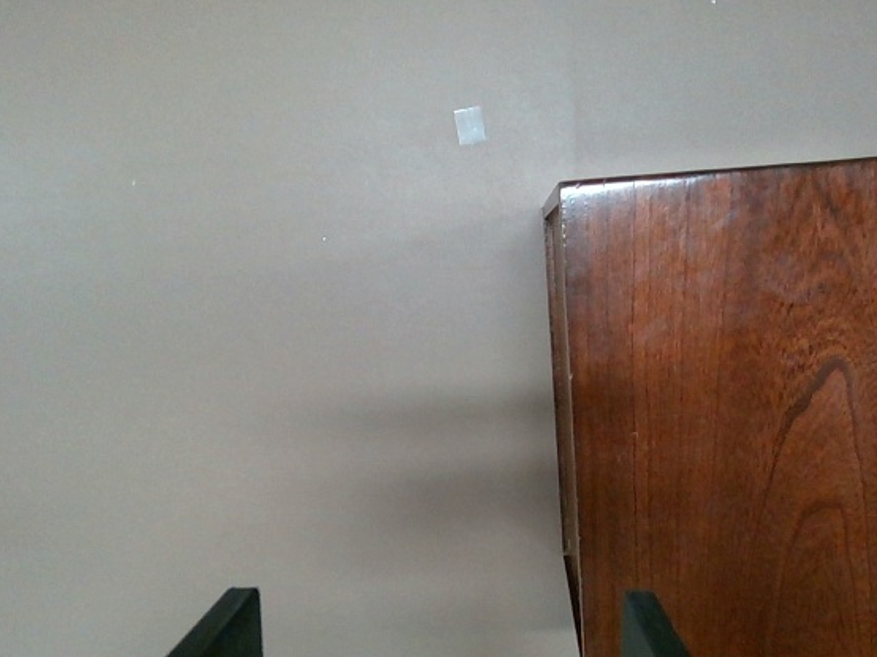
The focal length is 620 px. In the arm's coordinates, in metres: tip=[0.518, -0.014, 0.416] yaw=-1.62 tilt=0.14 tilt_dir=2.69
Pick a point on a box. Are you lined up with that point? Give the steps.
Box: at (778, 415)
Where the gripper would land: (494, 342)
Offset right in the picture: about 0.176 m
Offset up in the picture: about -0.010 m
Picture right, in the arm's axes = (cos(yaw), sin(yaw)) = (cos(-1.62), sin(-1.62)) = (-0.049, -0.999)
Picture up, in the arm's axes = (-sin(yaw), cos(yaw)) = (0.999, -0.049)
Move = offset right * picture right + offset up * picture up = 0.176 * (-0.049, -0.999) + (-0.010) * (0.999, -0.049) = (-0.019, -0.175) m
New position = tip + move = (0.518, -0.014) + (-0.019, -0.175) = (0.499, -0.189) m
Distance to move = sqrt((-0.019)^2 + (-0.175)^2) = 0.176 m
Lined up (within 0.02 m)? 0.176 >= 0.02, so no
